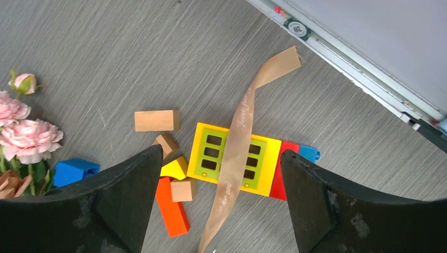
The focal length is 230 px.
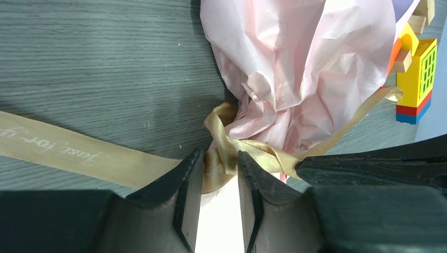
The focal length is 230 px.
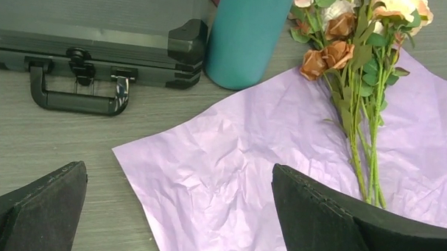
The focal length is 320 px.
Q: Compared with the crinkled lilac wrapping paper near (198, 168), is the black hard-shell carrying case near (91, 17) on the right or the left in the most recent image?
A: left
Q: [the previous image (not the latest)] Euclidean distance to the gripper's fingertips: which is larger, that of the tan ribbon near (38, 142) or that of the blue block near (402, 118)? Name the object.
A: blue block
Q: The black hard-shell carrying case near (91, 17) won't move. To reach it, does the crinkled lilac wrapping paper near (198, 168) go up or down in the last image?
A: up
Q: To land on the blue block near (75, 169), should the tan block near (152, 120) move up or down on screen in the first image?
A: down
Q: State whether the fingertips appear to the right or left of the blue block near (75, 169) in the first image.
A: right
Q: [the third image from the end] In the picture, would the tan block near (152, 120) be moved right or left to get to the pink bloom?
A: left
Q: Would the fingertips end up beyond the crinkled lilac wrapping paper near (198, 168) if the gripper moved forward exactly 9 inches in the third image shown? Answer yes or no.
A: Yes.
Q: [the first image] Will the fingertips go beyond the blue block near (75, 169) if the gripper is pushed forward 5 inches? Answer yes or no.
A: Yes.
